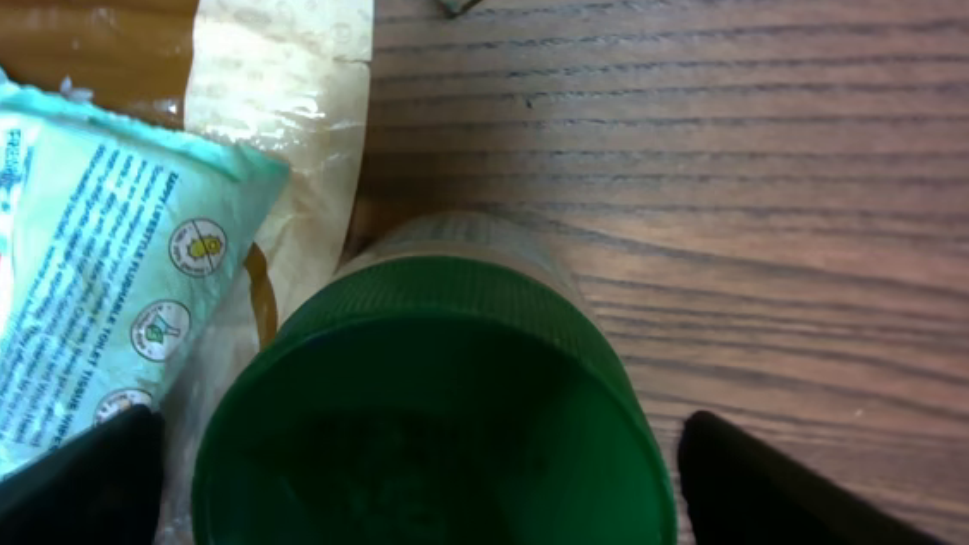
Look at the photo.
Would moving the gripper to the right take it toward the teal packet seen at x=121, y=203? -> Nope
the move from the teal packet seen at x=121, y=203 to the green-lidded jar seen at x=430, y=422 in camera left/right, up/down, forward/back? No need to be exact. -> Right by 0.07 metres / down by 0.03 metres / back by 0.05 metres
